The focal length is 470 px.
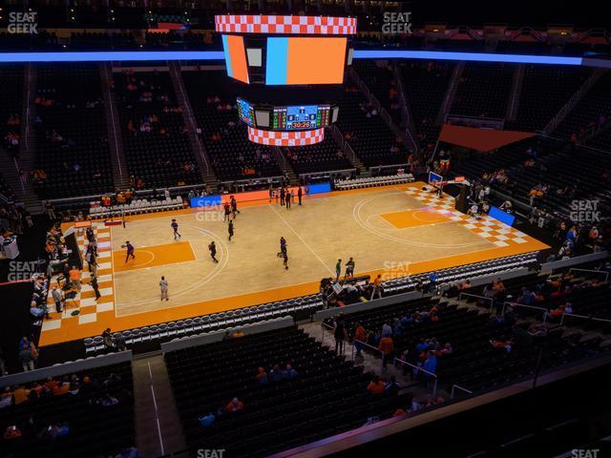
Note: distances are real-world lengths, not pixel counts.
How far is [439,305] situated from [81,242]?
18.2 m

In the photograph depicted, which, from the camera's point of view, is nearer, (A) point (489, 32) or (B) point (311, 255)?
(B) point (311, 255)

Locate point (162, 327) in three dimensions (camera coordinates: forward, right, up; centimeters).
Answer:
(1692, -511, -354)

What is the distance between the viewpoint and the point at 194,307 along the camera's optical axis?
62.5 feet

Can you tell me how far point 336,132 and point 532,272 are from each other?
2246cm

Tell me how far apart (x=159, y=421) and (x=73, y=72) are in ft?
114

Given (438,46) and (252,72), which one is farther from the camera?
(438,46)

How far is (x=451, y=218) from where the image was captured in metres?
28.5

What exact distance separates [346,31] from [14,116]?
88.5ft

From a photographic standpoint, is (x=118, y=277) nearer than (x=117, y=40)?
Yes

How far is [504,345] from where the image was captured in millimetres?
12625

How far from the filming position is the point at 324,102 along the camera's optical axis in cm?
1798

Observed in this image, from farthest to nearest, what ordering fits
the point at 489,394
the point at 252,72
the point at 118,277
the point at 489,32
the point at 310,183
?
the point at 489,32 → the point at 310,183 → the point at 118,277 → the point at 252,72 → the point at 489,394

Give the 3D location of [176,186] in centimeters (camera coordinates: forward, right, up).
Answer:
(3145, -861, 283)

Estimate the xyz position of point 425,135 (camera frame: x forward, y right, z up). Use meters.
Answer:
(40.41, 10.25, 8.04)

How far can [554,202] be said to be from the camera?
2841cm

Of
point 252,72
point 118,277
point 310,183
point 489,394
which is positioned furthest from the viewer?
point 310,183

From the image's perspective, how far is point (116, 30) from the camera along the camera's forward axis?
3891 cm

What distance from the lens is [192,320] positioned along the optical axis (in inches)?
679

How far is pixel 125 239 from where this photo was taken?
25141 mm

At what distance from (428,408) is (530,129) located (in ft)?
128

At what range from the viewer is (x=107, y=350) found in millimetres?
16031

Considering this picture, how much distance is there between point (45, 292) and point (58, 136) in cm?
1644
